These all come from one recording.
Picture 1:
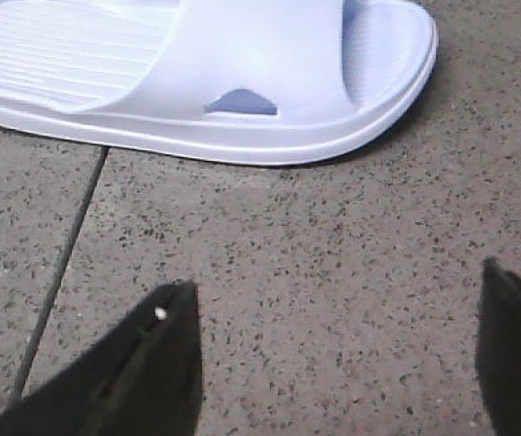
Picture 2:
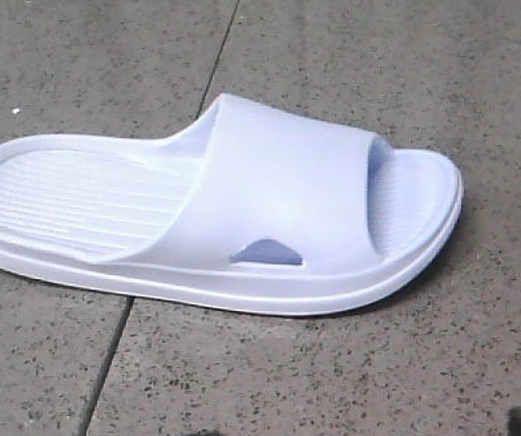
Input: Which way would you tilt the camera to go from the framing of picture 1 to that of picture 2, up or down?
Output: Up
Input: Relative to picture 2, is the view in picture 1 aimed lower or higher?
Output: Lower
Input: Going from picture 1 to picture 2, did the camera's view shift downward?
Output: No
